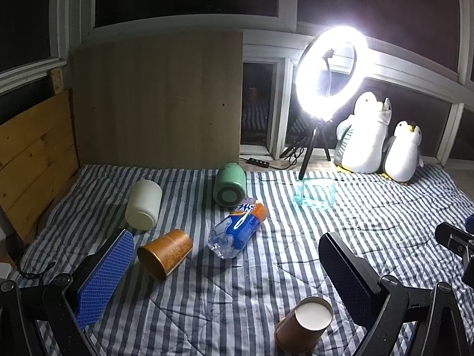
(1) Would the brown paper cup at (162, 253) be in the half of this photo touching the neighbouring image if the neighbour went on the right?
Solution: no
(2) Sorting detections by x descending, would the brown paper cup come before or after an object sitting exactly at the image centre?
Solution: after
